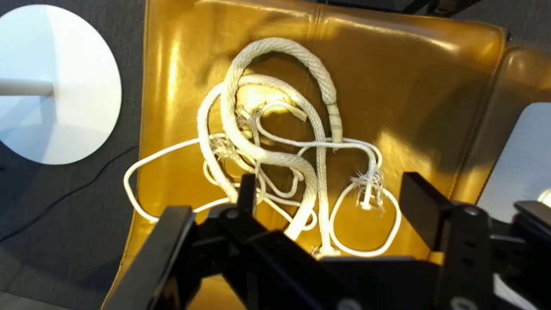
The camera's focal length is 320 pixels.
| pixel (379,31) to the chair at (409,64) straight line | 2.2 in. |
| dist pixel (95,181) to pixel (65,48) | 19.8 in. |
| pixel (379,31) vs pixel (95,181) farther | Pixel (95,181). |
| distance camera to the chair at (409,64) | 15.9 in. |
